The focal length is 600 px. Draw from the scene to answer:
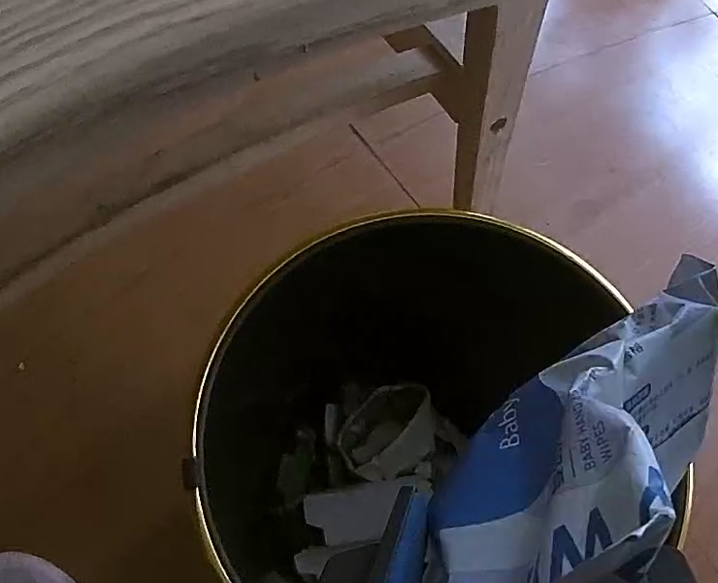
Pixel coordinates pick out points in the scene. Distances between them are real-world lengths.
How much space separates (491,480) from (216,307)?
0.493 m

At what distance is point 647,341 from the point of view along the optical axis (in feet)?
0.329

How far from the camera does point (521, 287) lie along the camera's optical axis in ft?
1.056

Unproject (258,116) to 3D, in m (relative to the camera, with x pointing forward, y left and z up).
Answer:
(0.360, 0.066, 0.108)

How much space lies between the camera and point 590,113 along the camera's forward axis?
74.9 centimetres

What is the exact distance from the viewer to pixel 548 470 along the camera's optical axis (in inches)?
3.54

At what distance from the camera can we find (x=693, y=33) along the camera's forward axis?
0.901 metres

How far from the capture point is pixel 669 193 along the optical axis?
71.3 cm

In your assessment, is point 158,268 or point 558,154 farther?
point 558,154

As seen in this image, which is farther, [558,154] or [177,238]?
[558,154]

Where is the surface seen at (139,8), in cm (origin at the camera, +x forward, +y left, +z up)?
(7.7, 3.4, 4.1)

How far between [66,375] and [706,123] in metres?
0.921

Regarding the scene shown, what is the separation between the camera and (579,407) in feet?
0.289

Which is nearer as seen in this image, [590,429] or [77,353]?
[590,429]

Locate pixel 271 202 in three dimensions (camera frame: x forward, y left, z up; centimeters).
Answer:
(61.9, 9.4, 9.3)

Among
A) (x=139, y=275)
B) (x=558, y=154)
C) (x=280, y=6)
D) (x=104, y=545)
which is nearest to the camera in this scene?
(x=280, y=6)

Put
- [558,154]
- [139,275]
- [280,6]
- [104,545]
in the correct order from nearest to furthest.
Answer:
[280,6], [104,545], [139,275], [558,154]

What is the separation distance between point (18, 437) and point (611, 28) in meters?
0.984

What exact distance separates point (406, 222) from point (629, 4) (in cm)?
88.3

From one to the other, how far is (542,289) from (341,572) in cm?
25.0

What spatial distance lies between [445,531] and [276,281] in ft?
0.662

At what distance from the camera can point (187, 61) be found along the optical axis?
0.080 meters

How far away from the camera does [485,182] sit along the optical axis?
480 millimetres
